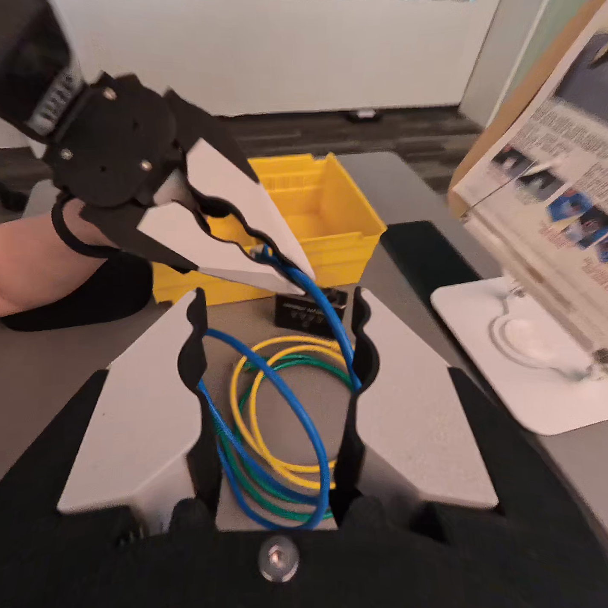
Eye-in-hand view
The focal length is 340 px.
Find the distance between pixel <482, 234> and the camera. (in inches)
That's 15.0 inches.
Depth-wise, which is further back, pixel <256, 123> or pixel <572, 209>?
Pixel <256, 123> is the farther one.
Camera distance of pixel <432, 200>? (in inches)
It's roughly 27.6 inches from the lens.
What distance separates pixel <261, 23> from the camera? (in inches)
Looks like 93.8 inches.
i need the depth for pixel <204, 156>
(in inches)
It's 7.7 inches away.
